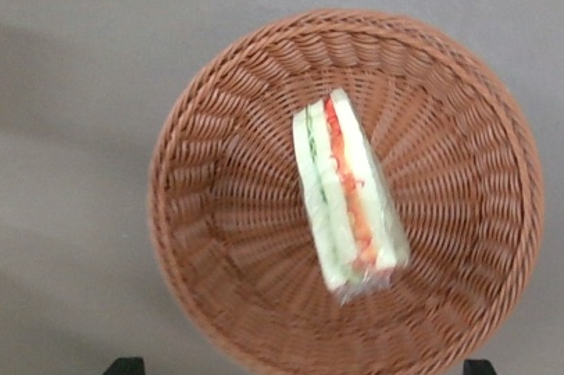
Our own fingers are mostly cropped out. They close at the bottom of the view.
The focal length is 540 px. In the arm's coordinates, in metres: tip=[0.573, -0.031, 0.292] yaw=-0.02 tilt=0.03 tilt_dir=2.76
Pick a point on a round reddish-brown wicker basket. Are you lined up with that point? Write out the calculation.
Round reddish-brown wicker basket: at (214, 203)
Where the gripper would land: (336, 235)
Offset right in the picture ~ -0.105 m
Offset up in the picture ~ 0.002 m
Picture right, in the arm's axes = (cos(yaw), sin(yaw)) = (cos(-0.02), sin(-0.02)) = (1.000, -0.020)
Picture up, in the arm's axes = (-sin(yaw), cos(yaw)) = (0.020, 1.000)
Move = offset right * picture right + offset up * picture up = -0.105 * (1.000, -0.020) + 0.002 * (0.020, 1.000) = (-0.105, 0.004) m
Goal = tip + move = (0.573, -0.031) + (-0.105, 0.004) = (0.468, -0.027) m
Length of the move = sqrt((-0.105)**2 + 0.004**2) = 0.105 m
Lined up (within 0.02 m)? 0.105 >= 0.02, so no
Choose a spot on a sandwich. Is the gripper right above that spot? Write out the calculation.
Sandwich: at (347, 197)
Where the gripper would land: (336, 235)
Offset right in the picture ~ 0.008 m
Offset up in the picture ~ 0.020 m
Picture right, in the arm's axes = (cos(yaw), sin(yaw)) = (cos(-0.02), sin(-0.02)) = (1.000, -0.020)
Picture up, in the arm's axes = (-sin(yaw), cos(yaw)) = (0.020, 1.000)
Move = offset right * picture right + offset up * picture up = 0.008 * (1.000, -0.020) + 0.020 * (0.020, 1.000) = (0.008, 0.020) m
Goal = tip + move = (0.573, -0.031) + (0.008, 0.020) = (0.581, -0.011) m
Length of the move = sqrt(0.008**2 + 0.020**2) = 0.022 m
Lined up (within 0.02 m)? 0.022 >= 0.02, so no
